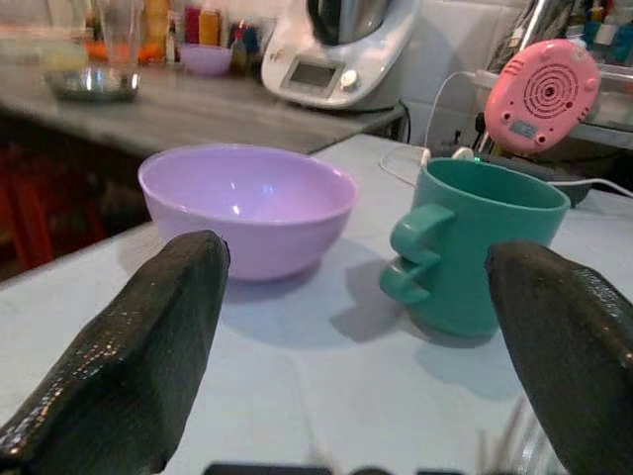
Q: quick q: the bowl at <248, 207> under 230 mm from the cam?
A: No.
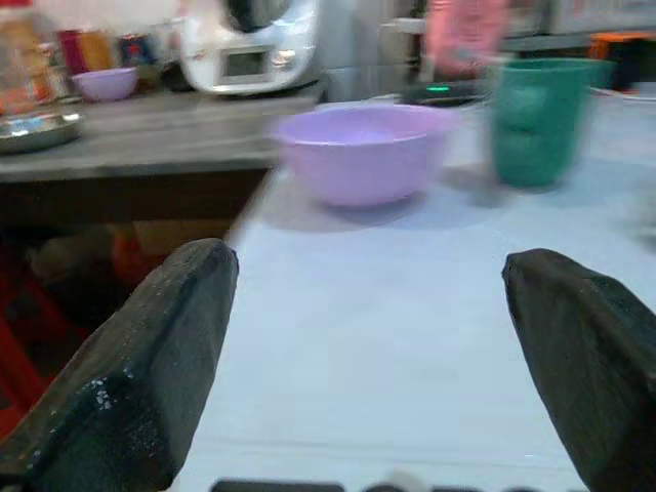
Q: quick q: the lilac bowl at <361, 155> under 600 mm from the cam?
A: Yes.
